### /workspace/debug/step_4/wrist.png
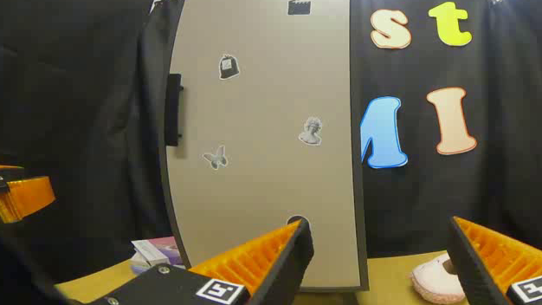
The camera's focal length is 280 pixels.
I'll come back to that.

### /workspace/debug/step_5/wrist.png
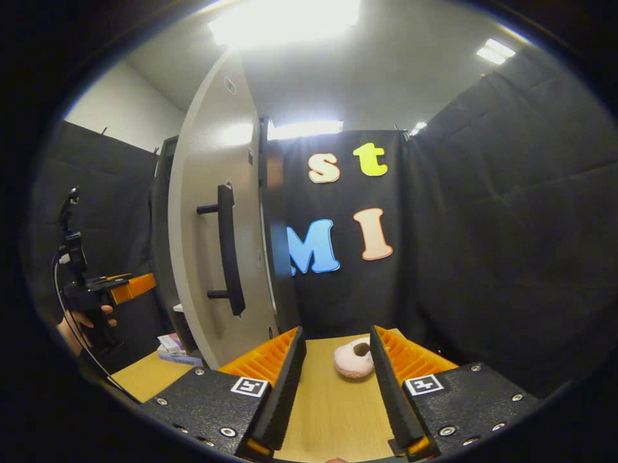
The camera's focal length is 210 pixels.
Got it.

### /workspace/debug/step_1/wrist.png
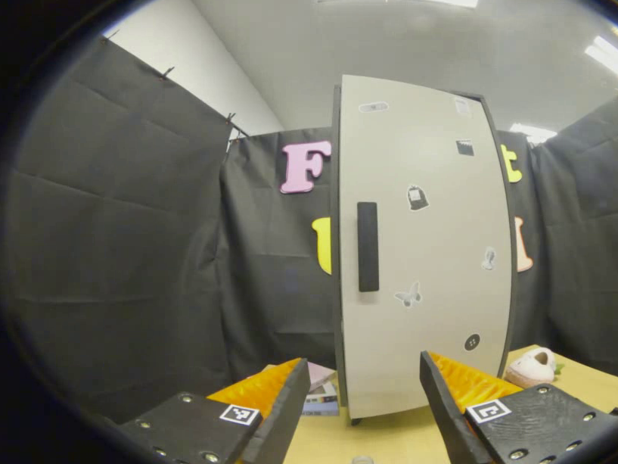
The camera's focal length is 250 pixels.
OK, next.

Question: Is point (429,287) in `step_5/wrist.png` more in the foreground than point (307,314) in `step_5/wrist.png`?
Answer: yes

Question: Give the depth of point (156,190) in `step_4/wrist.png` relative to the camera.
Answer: 1.23 metres

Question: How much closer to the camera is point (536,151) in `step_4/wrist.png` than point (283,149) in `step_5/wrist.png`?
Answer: 0.65 metres

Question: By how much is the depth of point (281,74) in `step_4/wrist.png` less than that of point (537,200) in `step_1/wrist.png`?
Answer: 0.31 metres

